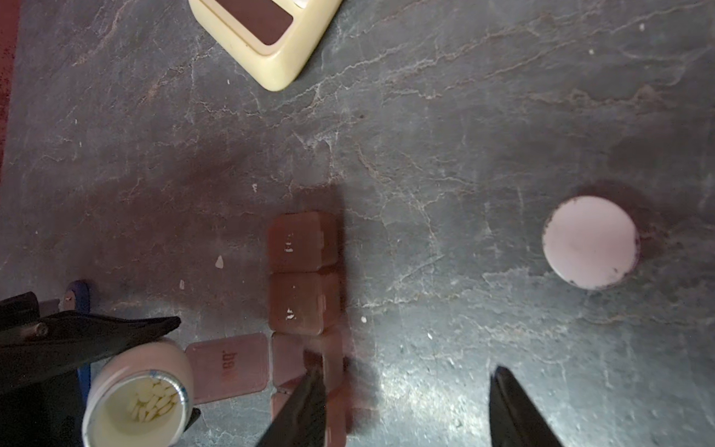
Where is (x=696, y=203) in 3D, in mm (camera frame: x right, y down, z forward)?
(118, -6, 116)

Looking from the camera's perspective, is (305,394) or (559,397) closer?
(305,394)

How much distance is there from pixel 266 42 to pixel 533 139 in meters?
0.156

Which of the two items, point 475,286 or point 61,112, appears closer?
point 475,286

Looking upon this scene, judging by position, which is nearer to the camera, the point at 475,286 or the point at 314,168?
the point at 475,286

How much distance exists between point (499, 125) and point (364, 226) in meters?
0.086

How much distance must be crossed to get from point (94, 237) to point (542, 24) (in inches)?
16.84

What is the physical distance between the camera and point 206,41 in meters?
0.291

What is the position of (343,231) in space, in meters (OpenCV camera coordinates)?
(-0.007, 0.003, 0.210)

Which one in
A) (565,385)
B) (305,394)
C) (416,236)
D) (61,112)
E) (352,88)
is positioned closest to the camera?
(305,394)

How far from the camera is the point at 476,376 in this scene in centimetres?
16.6

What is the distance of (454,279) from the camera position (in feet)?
0.562

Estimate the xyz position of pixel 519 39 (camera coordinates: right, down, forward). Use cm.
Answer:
(7.2, -7.7, 15.0)

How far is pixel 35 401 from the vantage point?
0.659 feet

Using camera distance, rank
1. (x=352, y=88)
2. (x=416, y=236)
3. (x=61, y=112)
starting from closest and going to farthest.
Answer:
(x=416, y=236) → (x=352, y=88) → (x=61, y=112)

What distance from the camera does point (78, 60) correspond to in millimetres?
436

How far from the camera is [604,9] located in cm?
12.9

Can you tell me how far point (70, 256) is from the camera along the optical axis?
42.9cm

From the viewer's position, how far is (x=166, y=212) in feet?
1.054

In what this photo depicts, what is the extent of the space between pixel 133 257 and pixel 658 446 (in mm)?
374

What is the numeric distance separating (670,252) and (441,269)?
9.0cm

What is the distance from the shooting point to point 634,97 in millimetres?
125

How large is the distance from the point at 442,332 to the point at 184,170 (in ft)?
0.768
